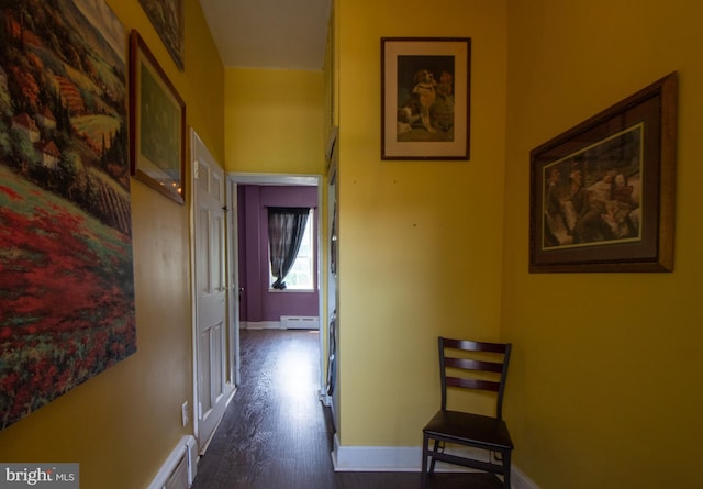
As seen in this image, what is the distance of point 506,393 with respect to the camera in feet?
6.42

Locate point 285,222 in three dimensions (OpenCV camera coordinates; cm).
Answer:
(-130, -43, 638)

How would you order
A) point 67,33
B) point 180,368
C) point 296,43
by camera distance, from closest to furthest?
1. point 67,33
2. point 180,368
3. point 296,43

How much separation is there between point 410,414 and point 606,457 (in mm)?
1046

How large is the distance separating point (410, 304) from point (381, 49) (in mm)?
1593

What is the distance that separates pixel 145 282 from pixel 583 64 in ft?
6.96

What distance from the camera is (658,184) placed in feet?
3.47

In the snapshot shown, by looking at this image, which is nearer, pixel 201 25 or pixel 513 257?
pixel 513 257

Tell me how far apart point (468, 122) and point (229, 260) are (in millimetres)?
2383

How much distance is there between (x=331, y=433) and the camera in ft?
8.27

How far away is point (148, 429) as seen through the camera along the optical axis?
1.46m

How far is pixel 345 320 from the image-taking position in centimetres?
204

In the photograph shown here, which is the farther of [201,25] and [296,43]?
[296,43]

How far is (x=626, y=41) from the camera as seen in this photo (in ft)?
3.92

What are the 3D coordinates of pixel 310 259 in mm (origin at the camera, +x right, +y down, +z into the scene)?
(-827, 309, 6547)

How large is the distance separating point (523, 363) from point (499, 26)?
2016 millimetres

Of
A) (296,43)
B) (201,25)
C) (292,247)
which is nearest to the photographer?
(201,25)

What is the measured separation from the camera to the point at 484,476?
206 cm

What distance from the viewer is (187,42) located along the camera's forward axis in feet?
6.76

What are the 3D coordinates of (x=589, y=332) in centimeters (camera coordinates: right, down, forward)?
(99, 36, 135)

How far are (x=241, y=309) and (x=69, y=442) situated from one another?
5.49m

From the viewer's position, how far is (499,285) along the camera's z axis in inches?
81.9
